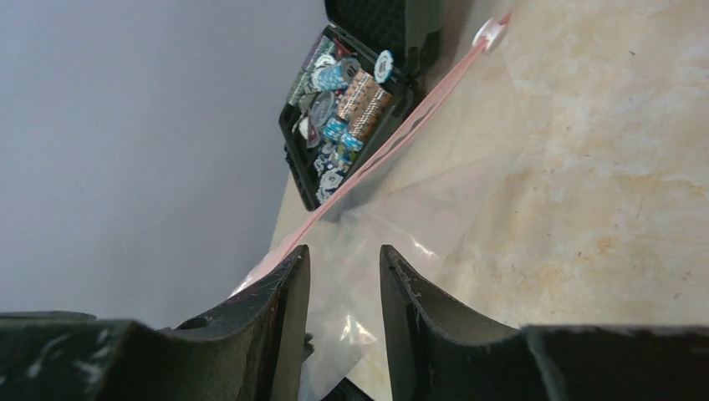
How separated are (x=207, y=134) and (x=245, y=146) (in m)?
0.077

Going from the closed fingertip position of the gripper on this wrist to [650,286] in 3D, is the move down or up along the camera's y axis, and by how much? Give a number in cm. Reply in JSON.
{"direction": "down", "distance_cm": 3.4}

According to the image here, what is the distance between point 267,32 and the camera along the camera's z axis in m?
0.764

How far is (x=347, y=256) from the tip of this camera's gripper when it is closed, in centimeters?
37.0

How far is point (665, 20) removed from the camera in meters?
0.266

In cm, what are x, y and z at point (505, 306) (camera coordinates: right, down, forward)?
(12.9, 8.8, 30.8)

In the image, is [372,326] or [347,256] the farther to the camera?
[347,256]

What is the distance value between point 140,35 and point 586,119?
70.2cm

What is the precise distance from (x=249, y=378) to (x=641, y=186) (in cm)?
29.4

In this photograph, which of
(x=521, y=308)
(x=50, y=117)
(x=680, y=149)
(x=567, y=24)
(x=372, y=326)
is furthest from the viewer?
(x=50, y=117)

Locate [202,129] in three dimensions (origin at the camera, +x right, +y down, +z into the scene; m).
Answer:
(-0.296, -0.144, 0.702)

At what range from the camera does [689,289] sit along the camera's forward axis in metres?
0.218

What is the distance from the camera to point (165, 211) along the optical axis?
2.208ft

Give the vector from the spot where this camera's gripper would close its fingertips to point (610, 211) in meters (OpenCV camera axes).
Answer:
(0.191, -0.014, 0.113)

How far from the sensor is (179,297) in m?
0.697

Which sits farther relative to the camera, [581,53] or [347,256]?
[347,256]

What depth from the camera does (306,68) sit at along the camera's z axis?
642mm

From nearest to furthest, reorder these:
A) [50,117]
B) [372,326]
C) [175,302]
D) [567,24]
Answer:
[567,24], [372,326], [50,117], [175,302]

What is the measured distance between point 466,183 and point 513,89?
10.3cm

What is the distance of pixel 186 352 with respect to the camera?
0.042 m

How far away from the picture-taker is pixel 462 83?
41.7 cm

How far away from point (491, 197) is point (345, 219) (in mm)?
245

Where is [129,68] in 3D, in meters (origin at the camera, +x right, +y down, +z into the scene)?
(-0.395, -0.235, 0.626)

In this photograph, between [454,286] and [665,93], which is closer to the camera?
[665,93]

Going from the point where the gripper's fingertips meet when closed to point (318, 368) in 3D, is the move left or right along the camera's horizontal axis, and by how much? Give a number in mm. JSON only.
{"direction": "left", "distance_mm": 46}

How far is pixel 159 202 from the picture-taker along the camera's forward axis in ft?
2.185

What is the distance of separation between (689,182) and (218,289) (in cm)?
73.6
